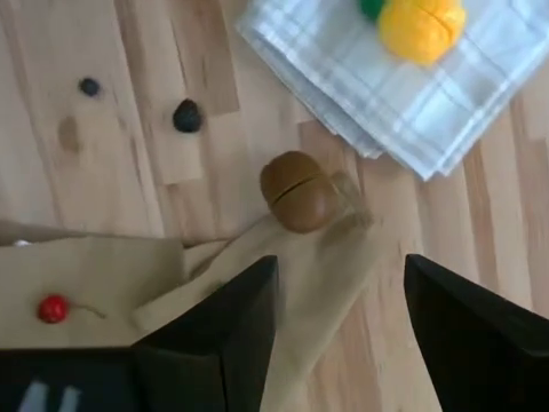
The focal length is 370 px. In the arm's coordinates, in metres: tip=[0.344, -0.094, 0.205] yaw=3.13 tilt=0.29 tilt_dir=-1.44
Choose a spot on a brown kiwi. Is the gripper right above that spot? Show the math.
Brown kiwi: at (299, 191)
Spot straight below the gripper: (336, 213)
Gap right in the picture ≈ -0.027 m
Gap up in the picture ≈ 0.018 m
Picture right, in the arm's axes = (cos(yaw), sin(yaw)) = (cos(3.13), sin(3.13)) = (-1.000, 0.012)
Picture up, in the arm's axes = (-sin(yaw), cos(yaw)) = (-0.012, -1.000)
Move = gap right × picture right + gap up × picture up = -0.027 × (-1.000, 0.012) + 0.018 × (-0.012, -1.000) = (0.027, -0.018) m
New position = tip + move = (0.344, -0.094) + (0.027, -0.018) = (0.371, -0.112) m
Distance to move = √(0.027² + (-0.018)²) = 0.032 m
Lined up (within 0.02 m)? 0.032 ≥ 0.02, so no
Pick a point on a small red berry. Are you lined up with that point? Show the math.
Small red berry: at (50, 308)
Spot straight below the gripper: (336, 213)
Gap right in the picture ≈ -0.249 m
Gap up in the picture ≈ -0.086 m
Picture right, in the arm's axes = (cos(yaw), sin(yaw)) = (cos(3.13), sin(3.13)) = (-1.000, 0.012)
Picture up, in the arm's axes = (-sin(yaw), cos(yaw)) = (-0.012, -1.000)
Move = gap right × picture right + gap up × picture up = -0.249 × (-1.000, 0.012) + (-0.086) × (-0.012, -1.000) = (0.250, 0.083) m
New position = tip + move = (0.344, -0.094) + (0.250, 0.083) = (0.594, -0.011) m
Distance to move = √(0.250² + 0.083²) = 0.263 m
Lined up (within 0.02 m)? 0.263 ≥ 0.02, so no
